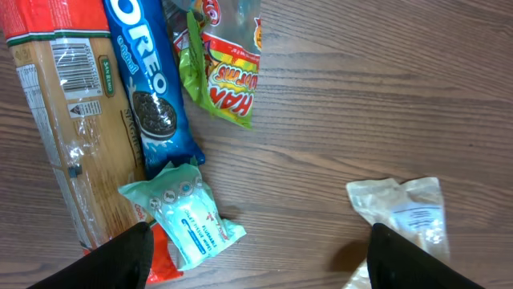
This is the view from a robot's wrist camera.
Moving right, would the gripper be retreating from the teal wipes pack at <175, 197>?
Yes
In image coordinates, must the Oreo pack at <148, 69> move up or down to reach the teal wipes pack at <175, 197>?
Down
gripper goes 0.3 m forward, fingertips short of the Oreo pack at <148, 69>?
No
Is the gripper on the left-hand side of the Oreo pack at <148, 69>?
No
